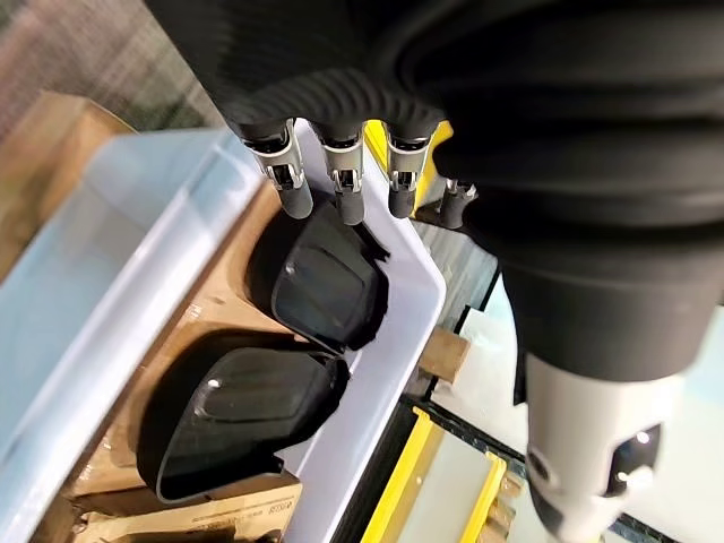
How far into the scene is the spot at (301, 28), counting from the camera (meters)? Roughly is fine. 0.06 m, roughly.
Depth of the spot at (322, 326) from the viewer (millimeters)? The spot at (322, 326) sits about 421 mm away.
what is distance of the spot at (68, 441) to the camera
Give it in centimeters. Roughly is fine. The spot at (68, 441) sits about 17 cm away.
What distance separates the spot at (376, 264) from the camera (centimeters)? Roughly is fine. The camera is 50 cm from the spot at (376, 264).
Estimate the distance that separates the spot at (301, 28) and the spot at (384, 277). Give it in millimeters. I'd say 470 mm.
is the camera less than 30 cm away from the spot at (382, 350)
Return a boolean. false
